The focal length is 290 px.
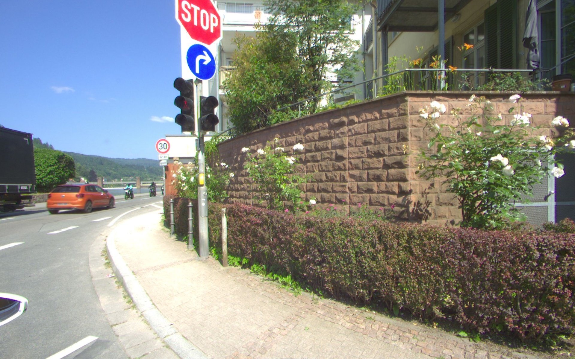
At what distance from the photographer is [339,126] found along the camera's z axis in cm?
500

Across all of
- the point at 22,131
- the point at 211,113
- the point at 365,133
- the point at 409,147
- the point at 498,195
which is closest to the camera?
the point at 498,195

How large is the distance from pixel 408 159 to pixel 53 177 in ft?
97.8

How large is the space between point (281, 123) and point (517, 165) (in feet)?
15.5

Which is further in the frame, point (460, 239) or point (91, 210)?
point (91, 210)

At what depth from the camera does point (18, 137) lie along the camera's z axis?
14.4 meters

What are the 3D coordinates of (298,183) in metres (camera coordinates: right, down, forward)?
(0.20, -0.03, 5.37)

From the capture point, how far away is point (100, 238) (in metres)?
8.06

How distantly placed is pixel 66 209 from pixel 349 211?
14.7 meters

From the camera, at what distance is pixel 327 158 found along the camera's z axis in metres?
5.20

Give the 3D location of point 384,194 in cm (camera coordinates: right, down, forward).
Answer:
(146, 13, 441)

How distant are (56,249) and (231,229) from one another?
494cm

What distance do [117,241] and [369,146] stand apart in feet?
19.9

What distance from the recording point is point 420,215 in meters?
4.13

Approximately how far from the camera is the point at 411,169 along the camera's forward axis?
163 inches

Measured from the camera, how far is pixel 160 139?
1183 centimetres

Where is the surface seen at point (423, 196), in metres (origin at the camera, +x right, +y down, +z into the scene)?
(1.91, 0.16, 4.14)

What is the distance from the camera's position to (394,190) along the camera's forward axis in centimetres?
429

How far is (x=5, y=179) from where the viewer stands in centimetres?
1335

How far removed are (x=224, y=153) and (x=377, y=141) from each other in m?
5.34

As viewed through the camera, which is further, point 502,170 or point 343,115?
point 343,115

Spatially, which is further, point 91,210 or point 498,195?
point 91,210

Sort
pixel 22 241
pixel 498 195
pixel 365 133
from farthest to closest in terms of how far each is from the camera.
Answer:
pixel 22 241, pixel 365 133, pixel 498 195
